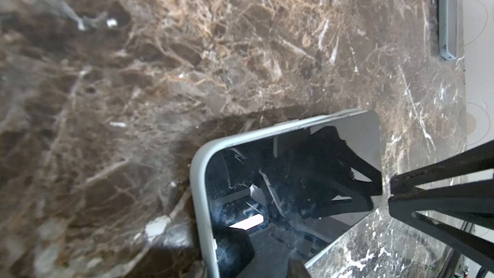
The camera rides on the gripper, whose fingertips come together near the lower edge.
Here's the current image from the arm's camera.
The planar move that aligns the end effector with the pale grey rubbery phone case at pixel (x=219, y=144) is 10 mm left and 48 mm up.
For the fingertips to be even with the pale grey rubbery phone case at pixel (x=219, y=144), the arm must advance 19 mm.
